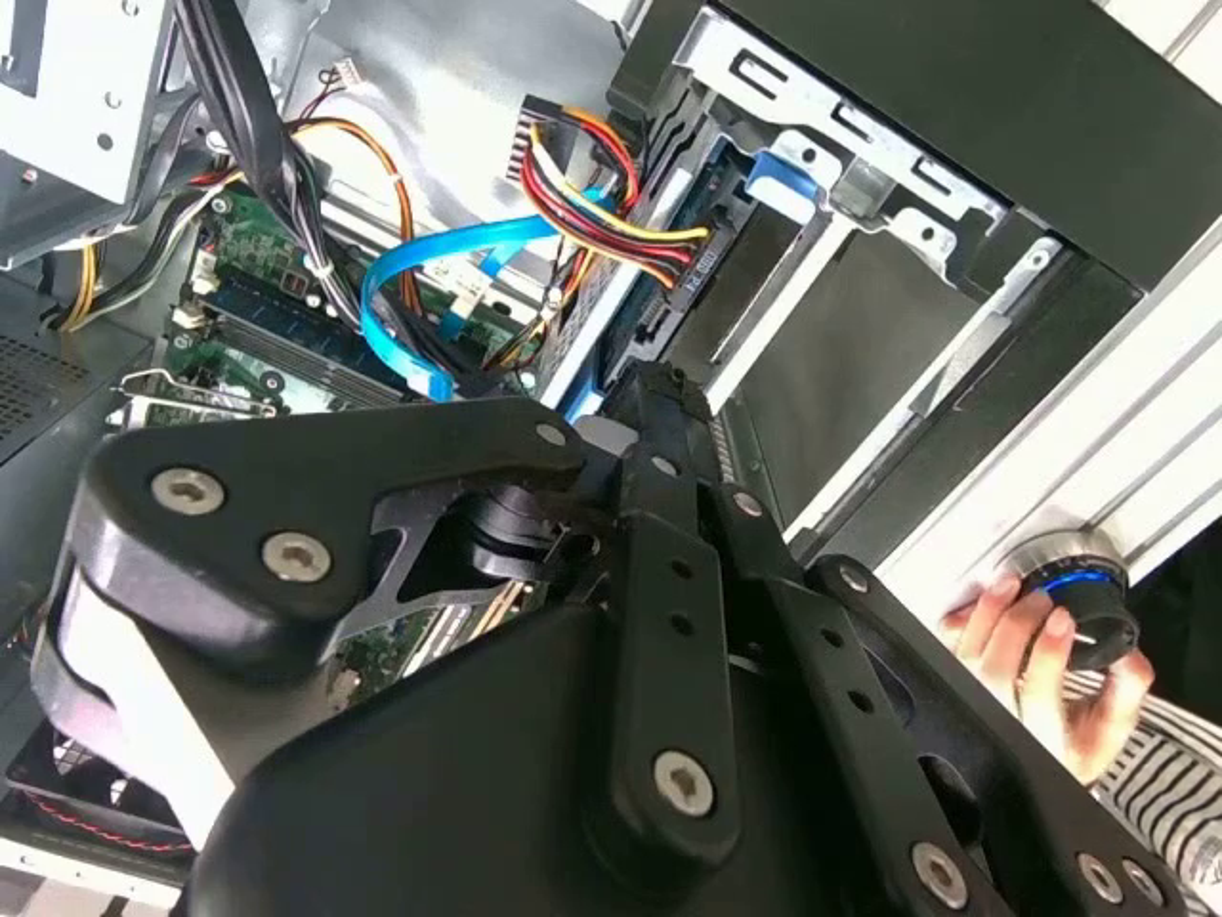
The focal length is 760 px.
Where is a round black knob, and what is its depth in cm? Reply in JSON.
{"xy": [1079, 608], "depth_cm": 40.1}
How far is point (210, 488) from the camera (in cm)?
7.2
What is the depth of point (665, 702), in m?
0.070
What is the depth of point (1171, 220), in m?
0.164
